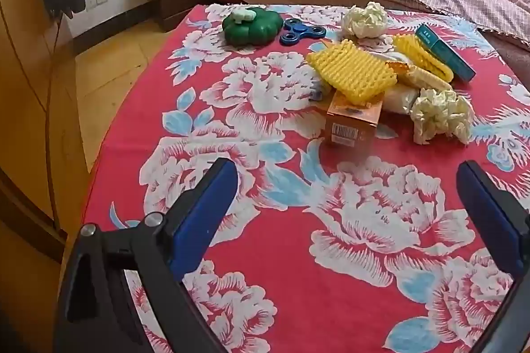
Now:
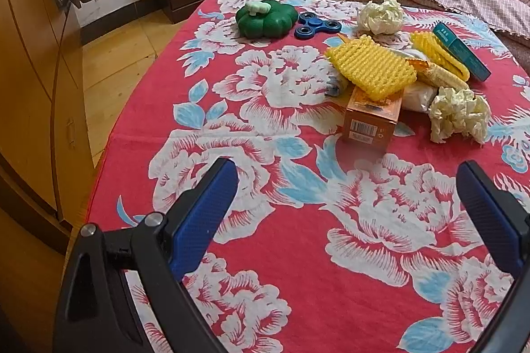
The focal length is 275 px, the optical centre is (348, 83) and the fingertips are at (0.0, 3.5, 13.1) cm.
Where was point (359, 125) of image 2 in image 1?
[340, 128]
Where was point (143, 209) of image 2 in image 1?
[135, 214]
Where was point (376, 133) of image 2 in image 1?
[357, 136]
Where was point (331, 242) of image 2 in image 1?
[315, 243]
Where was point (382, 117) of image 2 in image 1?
[363, 120]
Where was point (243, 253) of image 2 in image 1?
[229, 255]
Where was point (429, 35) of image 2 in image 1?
[412, 37]
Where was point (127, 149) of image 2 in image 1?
[119, 157]
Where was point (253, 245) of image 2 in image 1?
[240, 247]
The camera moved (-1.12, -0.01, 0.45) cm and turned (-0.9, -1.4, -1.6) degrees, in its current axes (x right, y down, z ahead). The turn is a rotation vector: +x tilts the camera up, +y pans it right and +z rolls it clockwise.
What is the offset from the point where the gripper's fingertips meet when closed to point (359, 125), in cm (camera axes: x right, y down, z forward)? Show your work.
In image 1: (340, 128)
Lens distortion: small
Corrected for the turn = (340, 128) rotated by (0.9, 1.4, 1.6) degrees = (346, 123)
Shift in x = 346 - 359 = -13 px
Pixels from centre = 346 - 348 = -2 px
Depth = (focal length * move right - pixels from centre * move ahead) / shift = (275 * (-1.12) - (-2) * 0.45) / (-13) = (-308 - (-0.9)) / (-13) = -307.1 / (-13) = 23.6 cm
Right of the camera = (x - centre x) * depth / focal length = (359 - 348) * 23.6 / 275 = 0.9 cm
Down from the camera = (y - centre y) * depth / focal length = (125 - 83) * 23.6 / 275 = 3.6 cm
From the fingertips = (right, down, depth) - fingertips = (0.9, 3.6, 23.6) - (0.0, 3.5, 13.1) = (0.9, 0.1, 10.5) cm
Between the fingers? no
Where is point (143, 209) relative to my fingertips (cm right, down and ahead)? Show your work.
In image 1: (135, 214)
Lens distortion: too large to triangulate
Depth by eye ≈ 16.4 cm
Right of the camera ≈ -17.1 cm
Down from the camera ≈ 10.5 cm
From the fingertips = (right, down, depth) - fingertips = (-17.1, 10.5, 16.4) - (0.0, 3.5, 13.1) = (-17.1, 7.0, 3.3) cm
Between the fingers? no
